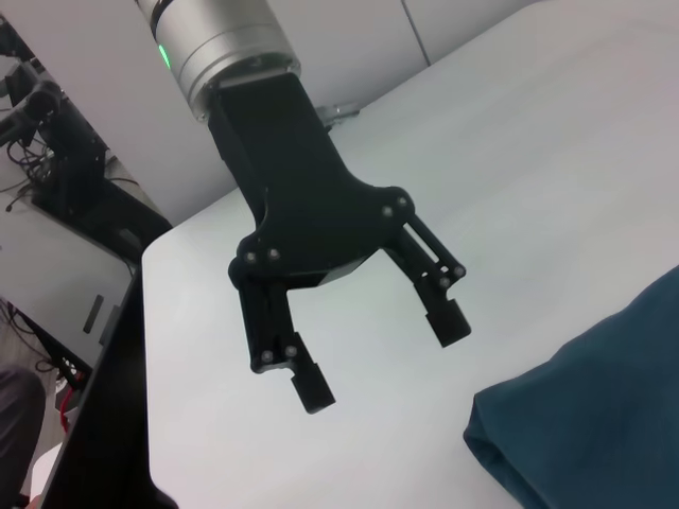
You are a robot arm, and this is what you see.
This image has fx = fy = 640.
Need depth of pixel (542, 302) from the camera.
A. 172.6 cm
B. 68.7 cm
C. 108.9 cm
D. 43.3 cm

D. 43.3 cm

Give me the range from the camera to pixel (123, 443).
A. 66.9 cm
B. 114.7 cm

A. 66.9 cm

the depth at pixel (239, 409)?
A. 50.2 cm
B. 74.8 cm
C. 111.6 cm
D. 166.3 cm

A. 50.2 cm

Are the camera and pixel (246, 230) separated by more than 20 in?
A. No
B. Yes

B. Yes

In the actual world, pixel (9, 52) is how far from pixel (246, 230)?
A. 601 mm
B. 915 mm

B. 915 mm

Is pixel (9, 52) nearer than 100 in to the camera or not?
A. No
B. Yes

B. Yes

